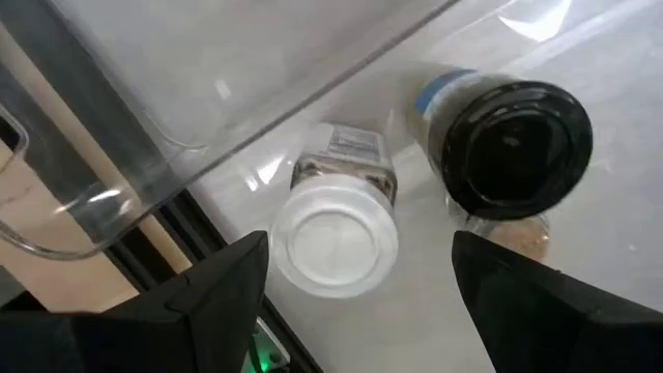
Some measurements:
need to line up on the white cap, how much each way Slide 1 cm to the left and 1 cm up.
